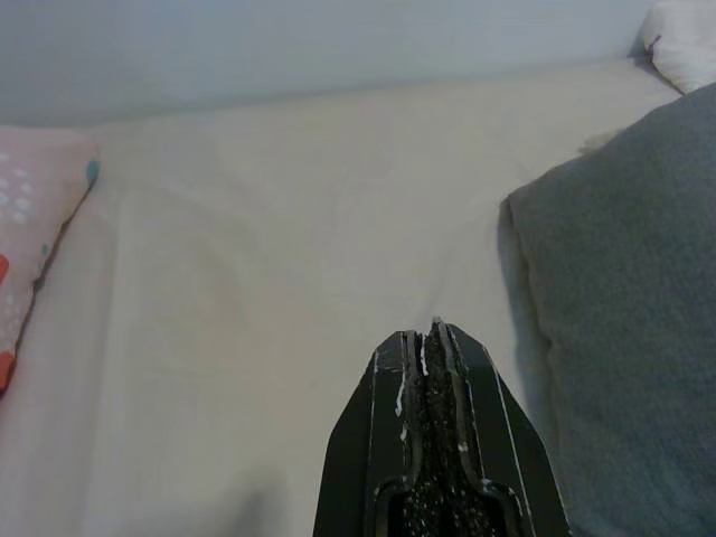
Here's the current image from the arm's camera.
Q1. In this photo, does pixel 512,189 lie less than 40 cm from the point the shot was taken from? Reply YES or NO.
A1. NO

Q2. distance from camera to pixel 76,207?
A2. Pixel 76,207 sits about 61.2 cm away.

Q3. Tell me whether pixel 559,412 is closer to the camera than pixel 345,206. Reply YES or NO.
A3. YES

